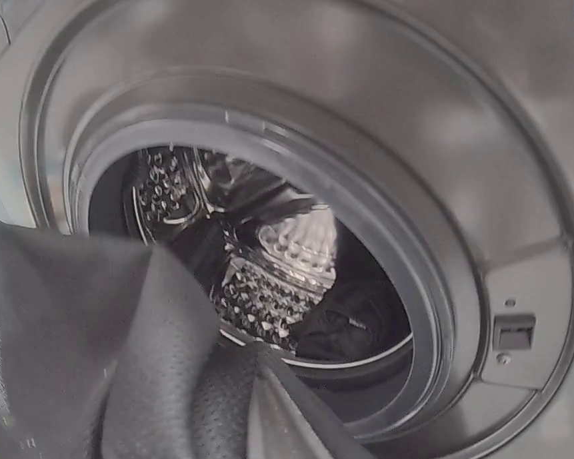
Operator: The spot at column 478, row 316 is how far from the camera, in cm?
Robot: Roughly 17.4 centimetres.
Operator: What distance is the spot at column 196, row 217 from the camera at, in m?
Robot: Maybe 0.617 metres.
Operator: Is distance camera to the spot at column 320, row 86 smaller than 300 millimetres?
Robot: yes
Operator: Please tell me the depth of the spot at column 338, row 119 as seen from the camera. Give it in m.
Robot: That's 0.147 metres.
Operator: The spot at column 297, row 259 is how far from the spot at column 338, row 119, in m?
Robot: About 0.464 metres apart.
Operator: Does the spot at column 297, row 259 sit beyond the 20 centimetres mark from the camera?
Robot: yes
